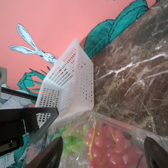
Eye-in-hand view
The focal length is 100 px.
Would you say point (157, 93) is behind point (93, 62), depth-wise, from the camera's view? Yes or no?

no

Could you tell me how far apart point (147, 17) and point (93, 62) really are, in centimeters? Round it. Just the number.

24

Measure the straight-line distance from point (2, 159) to point (99, 15). I need it in centimeters. Round it. Just the number.

97

What distance separates point (2, 159) from the camera, in centimeters? Round it. Just the number.

73

Give me the range from the camera to point (147, 17). I need it in centimeters. Round it. Just the number.

26

Between point (63, 92) and point (99, 15), which is nearer the lens?

point (99, 15)

